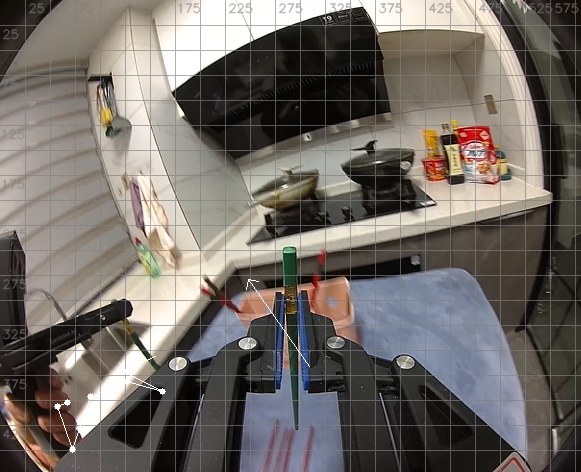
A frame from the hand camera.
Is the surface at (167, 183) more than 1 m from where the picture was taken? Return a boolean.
False
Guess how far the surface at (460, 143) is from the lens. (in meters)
0.704 m.
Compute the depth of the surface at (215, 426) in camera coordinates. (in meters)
0.042 m.
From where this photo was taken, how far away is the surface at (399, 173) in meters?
0.755 m.
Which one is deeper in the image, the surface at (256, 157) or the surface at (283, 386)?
The surface at (256, 157).
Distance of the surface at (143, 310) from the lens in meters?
0.675 m.
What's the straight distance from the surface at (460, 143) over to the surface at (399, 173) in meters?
0.373 m.
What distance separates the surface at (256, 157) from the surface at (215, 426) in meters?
1.287 m.
